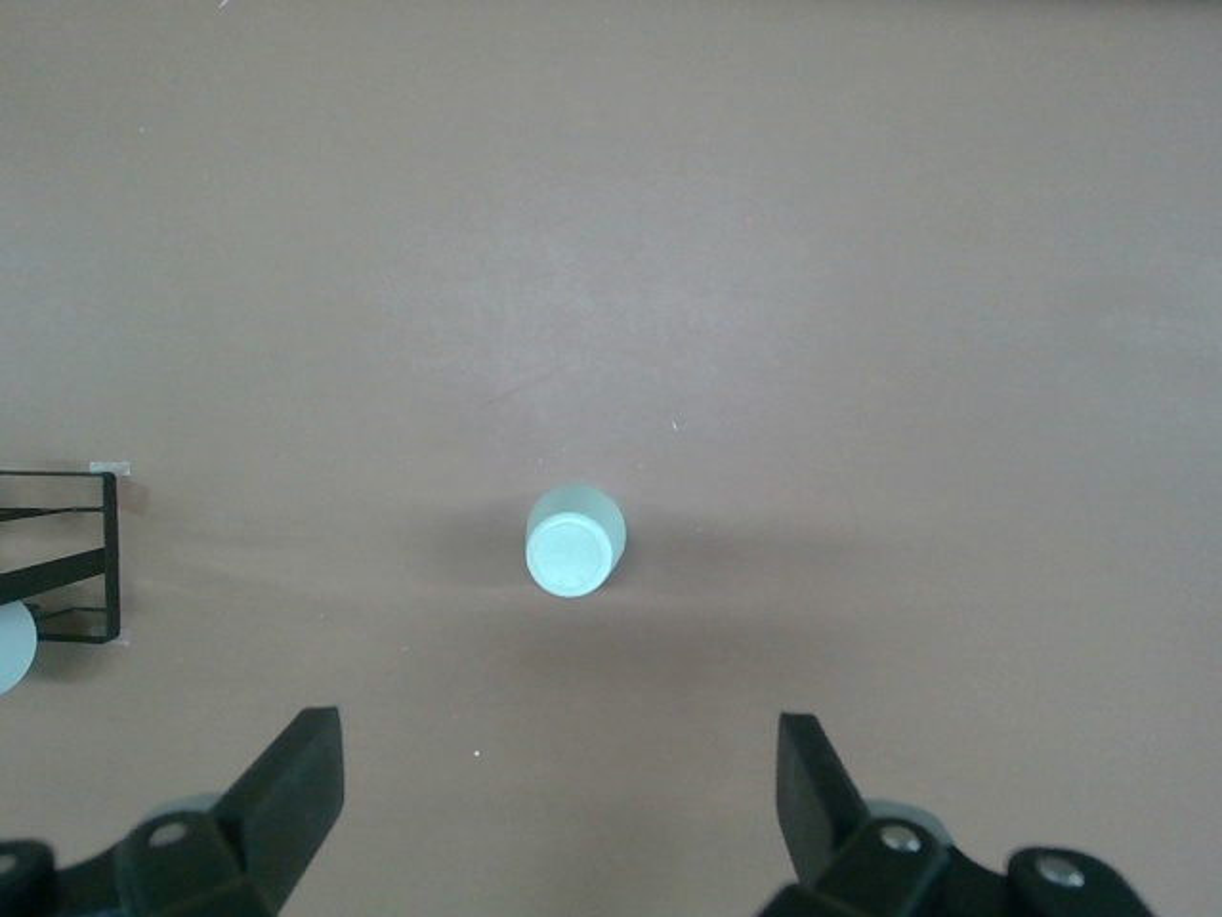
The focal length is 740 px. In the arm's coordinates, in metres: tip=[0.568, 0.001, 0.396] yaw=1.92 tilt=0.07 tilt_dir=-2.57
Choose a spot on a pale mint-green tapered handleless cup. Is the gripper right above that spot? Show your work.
Pale mint-green tapered handleless cup: pixel (575, 530)
Where the gripper would land: (602, 528)
Offset right in the image ≈ -0.017 m
Offset up in the image ≈ 0.000 m
Image right, in the arm's axes = (cos(yaw), sin(yaw)) = (cos(1.92), sin(1.92)) = (-0.342, 0.940)
Image up, in the arm's axes = (-sin(yaw), cos(yaw)) = (-0.940, -0.342)
Move = offset right × image right + offset up × image up = -0.017 × (-0.342, 0.940) + 0.000 × (-0.940, -0.342) = (0.006, -0.016) m
Goal = tip + move = (0.568, 0.001) + (0.006, -0.016) = (0.574, -0.015) m
Distance to move = √(0.006² + (-0.016)²) = 0.017 m
Lined up (within 0.02 m)? 0.017 < 0.02, so yes
